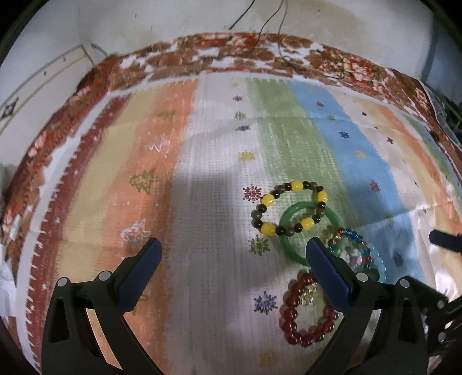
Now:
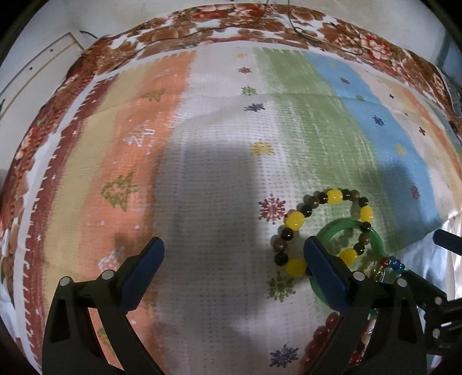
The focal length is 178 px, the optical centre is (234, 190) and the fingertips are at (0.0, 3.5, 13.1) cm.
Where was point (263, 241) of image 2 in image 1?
[245, 213]
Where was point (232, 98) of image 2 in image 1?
[227, 120]
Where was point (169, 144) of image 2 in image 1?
[181, 151]
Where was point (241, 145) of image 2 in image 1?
[232, 153]
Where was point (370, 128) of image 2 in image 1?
[335, 140]
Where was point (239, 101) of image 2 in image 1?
[232, 123]
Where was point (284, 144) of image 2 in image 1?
[262, 153]
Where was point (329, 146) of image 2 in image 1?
[297, 154]
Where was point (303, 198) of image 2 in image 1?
[274, 187]
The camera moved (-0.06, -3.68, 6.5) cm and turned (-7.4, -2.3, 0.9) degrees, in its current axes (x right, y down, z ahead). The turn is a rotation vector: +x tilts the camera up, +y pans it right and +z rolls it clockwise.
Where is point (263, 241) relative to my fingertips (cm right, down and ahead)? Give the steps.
Match in image 1: (245, 213)
Lens distortion: small
With the camera's turn undone = (245, 213) rotated by (7.4, 2.3, -0.9) degrees = (252, 190)
Parallax in y = 190 - 241 = -51 px
Pixels from centre = 190 - 190 = 0 px
Depth = (focal length * move down - pixels from centre * move ahead) / parallax = (178 * (-3.68) - 0 * 6.5) / (-51) = (-655.04 - 0) / (-51) = -655.04 / (-51) = 12.8 cm
Right of the camera: about 2.2 cm
Down from the camera: about 3.8 cm
From the fingertips = (right, down, depth) - fingertips = (2.2, 3.8, 12.8) - (0.0, 3.5, 13.1) = (2.2, 0.3, -0.3) cm
Would the fingertips close on that exact spot? maybe
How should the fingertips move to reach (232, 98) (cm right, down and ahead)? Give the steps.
Match in image 1: (227, 120)
Lens distortion: small
With the camera's turn undone = (227, 120) rotated by (7.4, 2.3, -0.9) degrees = (233, 92)
Parallax in y = 92 - 98 = -6 px, too small to triangulate
Depth by eye: about 19.6 cm
Right of the camera: about -0.3 cm
Down from the camera: about -11.3 cm
From the fingertips = (right, down, depth) - fingertips = (-0.3, -11.3, 19.6) - (0.0, 3.5, 13.1) = (-0.3, -14.8, 6.5) cm
Would the fingertips close on that exact spot? no
